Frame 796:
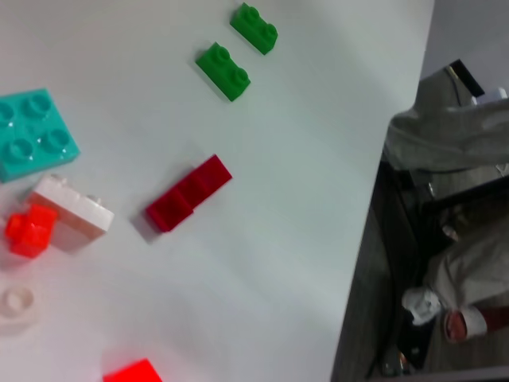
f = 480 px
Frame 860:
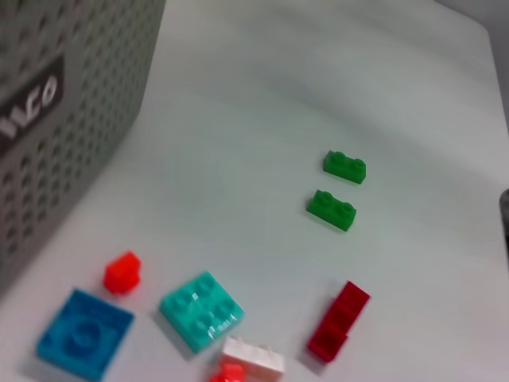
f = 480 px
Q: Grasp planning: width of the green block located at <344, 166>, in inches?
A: 0.7 inches
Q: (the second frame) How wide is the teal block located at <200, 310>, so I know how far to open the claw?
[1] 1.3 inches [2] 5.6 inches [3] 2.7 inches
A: [1] 1.3 inches
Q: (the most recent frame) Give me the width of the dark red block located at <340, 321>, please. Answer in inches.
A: 0.7 inches
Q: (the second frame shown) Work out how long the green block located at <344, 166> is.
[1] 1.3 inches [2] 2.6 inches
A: [1] 1.3 inches
